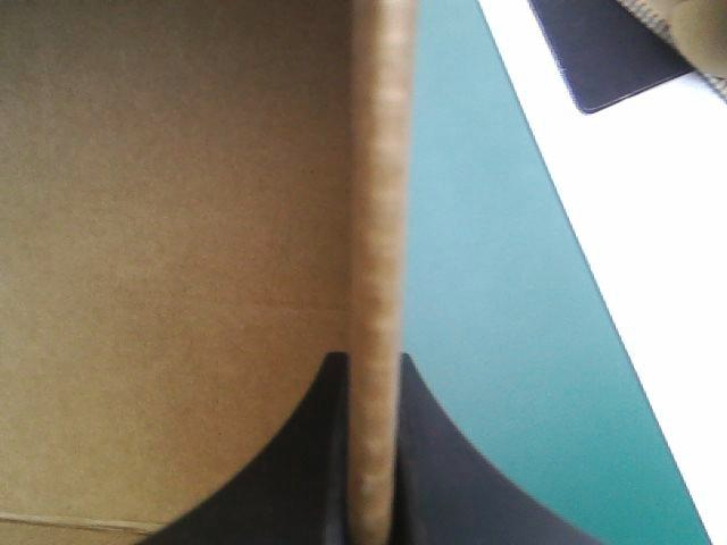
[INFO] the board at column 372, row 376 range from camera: 71 millimeters
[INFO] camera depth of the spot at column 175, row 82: 147 millimeters
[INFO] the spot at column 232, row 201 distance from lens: 153 millimeters
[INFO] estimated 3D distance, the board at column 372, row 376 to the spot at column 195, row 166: 100 millimeters
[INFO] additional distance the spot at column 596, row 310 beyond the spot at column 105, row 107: 179 millimeters
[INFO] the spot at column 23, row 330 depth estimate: 166 millimeters
